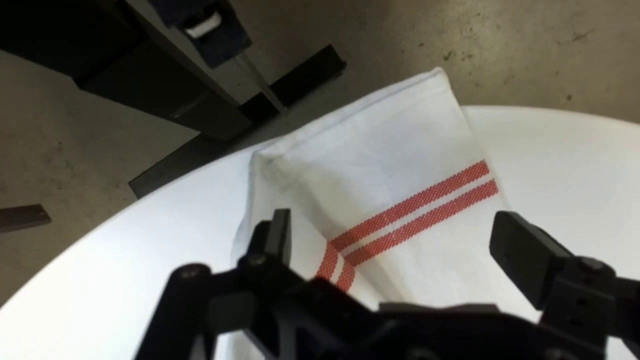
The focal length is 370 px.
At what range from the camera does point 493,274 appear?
0.25 m

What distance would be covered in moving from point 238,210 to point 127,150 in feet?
3.01

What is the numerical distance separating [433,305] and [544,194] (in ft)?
0.35

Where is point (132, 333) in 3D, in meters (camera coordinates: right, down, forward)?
(-0.128, 0.106, 0.252)

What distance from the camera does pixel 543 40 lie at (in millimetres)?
902

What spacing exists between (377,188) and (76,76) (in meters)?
0.29

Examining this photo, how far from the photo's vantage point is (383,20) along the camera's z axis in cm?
91.8

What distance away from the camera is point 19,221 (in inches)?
10.72

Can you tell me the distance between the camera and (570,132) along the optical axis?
0.24m

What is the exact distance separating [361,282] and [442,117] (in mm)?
123

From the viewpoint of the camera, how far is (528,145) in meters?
0.25

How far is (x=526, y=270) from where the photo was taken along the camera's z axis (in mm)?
135

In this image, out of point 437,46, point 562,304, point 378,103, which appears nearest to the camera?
point 562,304

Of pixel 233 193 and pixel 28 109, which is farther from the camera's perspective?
pixel 28 109

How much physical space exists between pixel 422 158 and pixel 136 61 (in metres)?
0.29

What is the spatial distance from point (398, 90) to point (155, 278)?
0.676 feet

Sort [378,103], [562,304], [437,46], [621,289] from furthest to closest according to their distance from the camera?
[437,46] > [378,103] > [621,289] > [562,304]

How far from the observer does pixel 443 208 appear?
0.25m

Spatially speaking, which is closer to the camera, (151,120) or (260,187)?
(260,187)

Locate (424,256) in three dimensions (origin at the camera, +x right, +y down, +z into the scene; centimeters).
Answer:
(7.1, 5.2, 24.9)

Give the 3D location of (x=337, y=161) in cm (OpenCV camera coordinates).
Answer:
(1.2, -1.3, 24.7)

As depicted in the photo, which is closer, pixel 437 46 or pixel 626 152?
pixel 626 152

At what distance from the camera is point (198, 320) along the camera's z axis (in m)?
0.09
